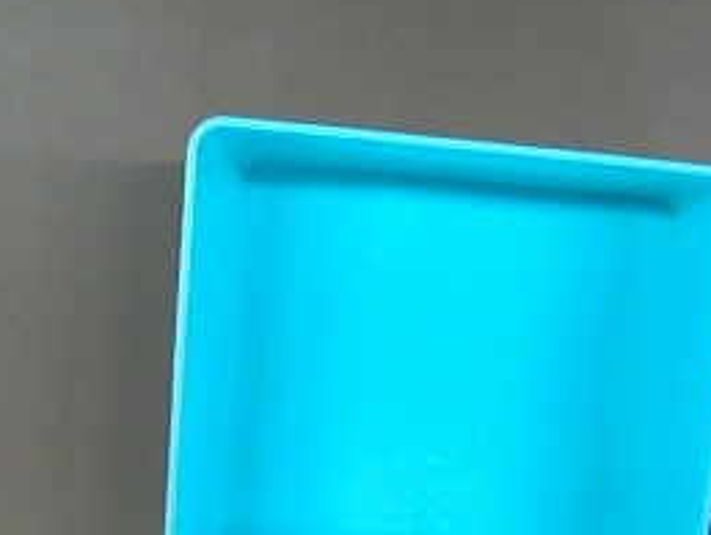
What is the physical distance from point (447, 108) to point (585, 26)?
0.078m

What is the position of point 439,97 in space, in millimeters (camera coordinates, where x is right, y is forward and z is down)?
(42, 550, -83)

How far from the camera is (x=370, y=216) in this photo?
1.808 ft

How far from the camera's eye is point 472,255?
1.804 ft

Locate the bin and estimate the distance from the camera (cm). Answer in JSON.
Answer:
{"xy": [453, 492], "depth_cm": 55.3}

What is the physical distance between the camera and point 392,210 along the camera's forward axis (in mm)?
550

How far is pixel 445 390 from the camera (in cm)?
55.2

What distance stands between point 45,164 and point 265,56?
124 mm

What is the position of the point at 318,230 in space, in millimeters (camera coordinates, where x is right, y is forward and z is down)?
(-19, 552, -17)

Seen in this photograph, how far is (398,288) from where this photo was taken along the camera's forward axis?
552 millimetres

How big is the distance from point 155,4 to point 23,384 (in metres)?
0.205

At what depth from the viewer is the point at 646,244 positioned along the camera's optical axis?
21.45 inches

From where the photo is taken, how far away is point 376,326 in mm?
552

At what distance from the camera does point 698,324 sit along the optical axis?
483 mm

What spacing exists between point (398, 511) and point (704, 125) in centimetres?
25.1
